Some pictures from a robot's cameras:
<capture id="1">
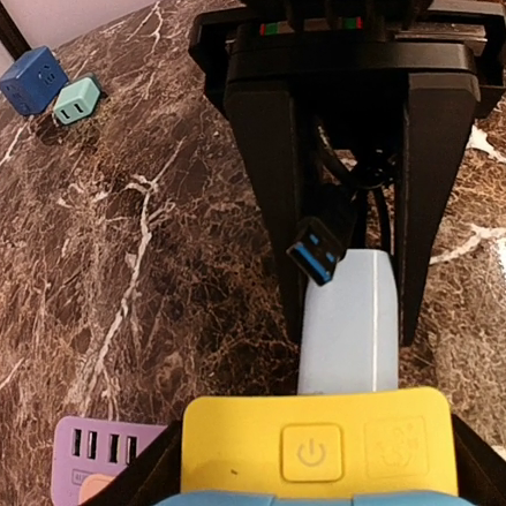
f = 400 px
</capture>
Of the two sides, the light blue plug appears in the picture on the left.
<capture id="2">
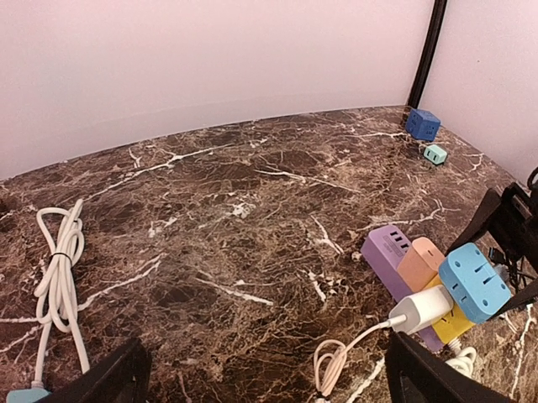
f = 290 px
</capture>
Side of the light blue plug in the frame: right.
